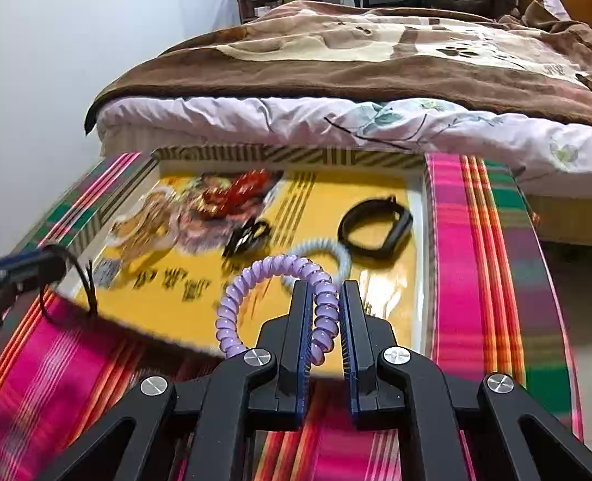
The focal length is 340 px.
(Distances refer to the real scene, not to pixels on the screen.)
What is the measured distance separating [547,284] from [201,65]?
0.934 m

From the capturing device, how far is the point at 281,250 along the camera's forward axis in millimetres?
286

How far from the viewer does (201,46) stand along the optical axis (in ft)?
3.064

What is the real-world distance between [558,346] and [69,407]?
0.372 meters

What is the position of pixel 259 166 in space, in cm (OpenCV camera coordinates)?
(-4.2, -8.3, 37.3)

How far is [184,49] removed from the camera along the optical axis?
0.862m

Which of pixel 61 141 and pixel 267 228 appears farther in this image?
pixel 61 141

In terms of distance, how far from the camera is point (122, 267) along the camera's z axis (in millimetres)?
297

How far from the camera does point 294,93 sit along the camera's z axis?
0.673 m

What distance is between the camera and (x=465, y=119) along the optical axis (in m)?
0.517

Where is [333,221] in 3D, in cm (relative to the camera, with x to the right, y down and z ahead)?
(3.4, -1.7, 30.3)

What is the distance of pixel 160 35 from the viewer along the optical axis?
1559 mm

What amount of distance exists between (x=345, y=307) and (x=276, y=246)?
187 millimetres

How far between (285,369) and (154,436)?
0.121 feet

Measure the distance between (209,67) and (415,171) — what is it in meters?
0.740

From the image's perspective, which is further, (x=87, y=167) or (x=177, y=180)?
(x=87, y=167)

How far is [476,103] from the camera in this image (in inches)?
22.79

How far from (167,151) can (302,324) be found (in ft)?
1.204

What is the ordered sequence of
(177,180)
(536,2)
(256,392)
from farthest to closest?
(536,2) → (177,180) → (256,392)

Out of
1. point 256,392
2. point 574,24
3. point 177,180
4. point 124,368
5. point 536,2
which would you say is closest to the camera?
point 256,392

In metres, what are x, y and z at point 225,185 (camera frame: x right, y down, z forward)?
(-0.080, -0.060, 0.369)

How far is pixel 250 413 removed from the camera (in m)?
0.070

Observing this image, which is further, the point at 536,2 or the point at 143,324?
the point at 536,2
